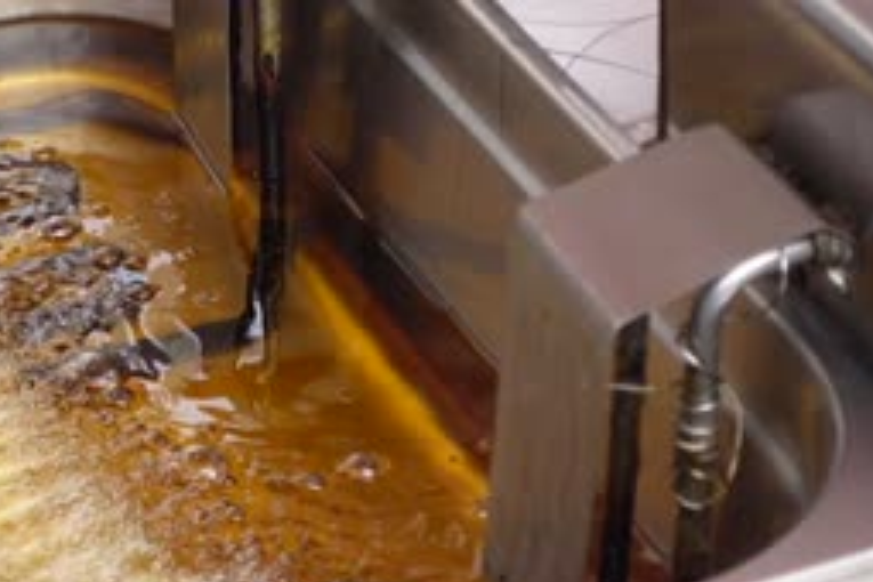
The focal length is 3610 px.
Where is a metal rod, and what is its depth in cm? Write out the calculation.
Location: (710, 409)
Edges: (676, 580), (748, 258)
Span in pixels = sqrt((748 - 676)^2 + (580 - 258)^2) = 330 px
Actual span: about 9.6 cm
Distance from the camera = focal length * actual span / span in pixels = 3610 * 9.6 / 330 = 105.0 cm
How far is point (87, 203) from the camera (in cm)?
137.0
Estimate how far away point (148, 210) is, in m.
1.367
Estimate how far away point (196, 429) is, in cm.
125.3
